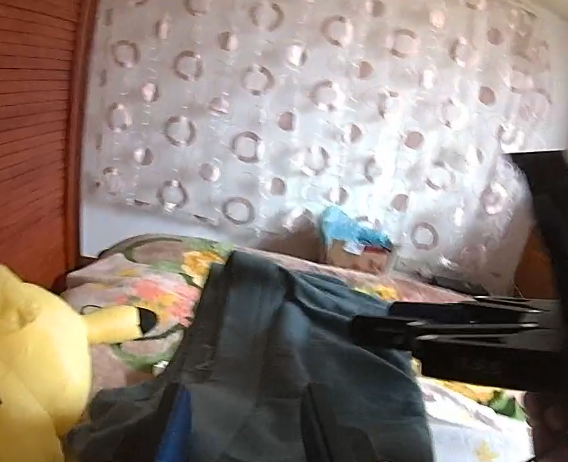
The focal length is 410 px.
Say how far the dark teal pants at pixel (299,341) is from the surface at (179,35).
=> They're about 185.6 centimetres apart.
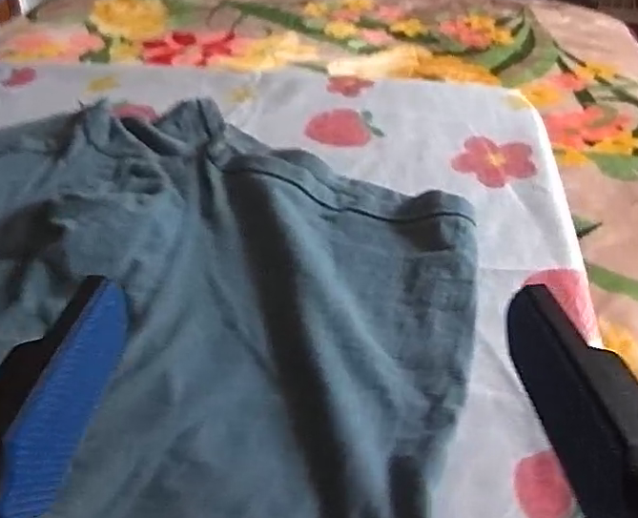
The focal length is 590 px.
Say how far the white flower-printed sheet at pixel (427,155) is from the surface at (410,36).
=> They're about 90.1 centimetres apart.
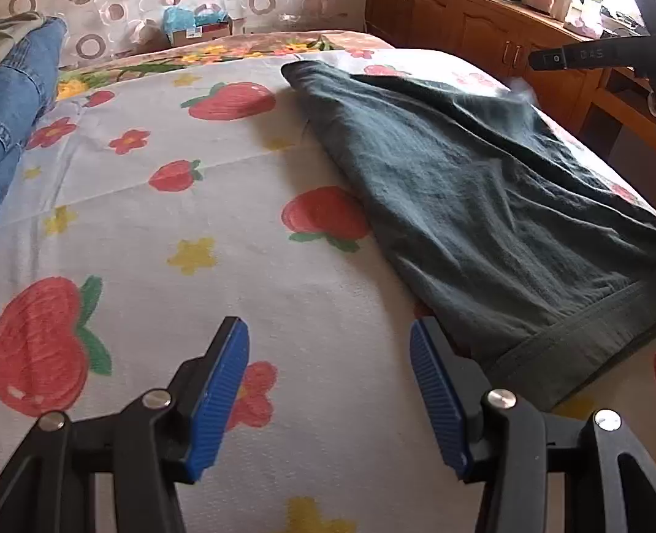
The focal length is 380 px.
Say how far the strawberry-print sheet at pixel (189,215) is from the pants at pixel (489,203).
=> They're about 17.9 centimetres apart.
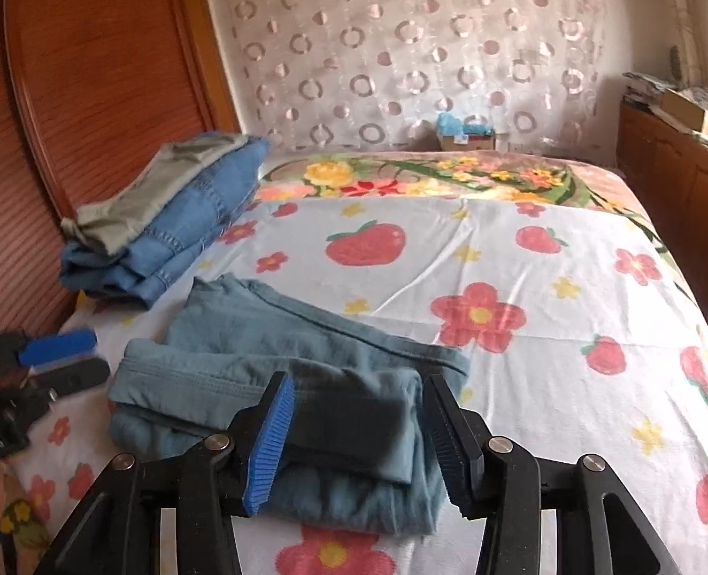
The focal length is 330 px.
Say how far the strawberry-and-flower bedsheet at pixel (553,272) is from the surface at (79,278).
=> They're about 47.9 centimetres apart.
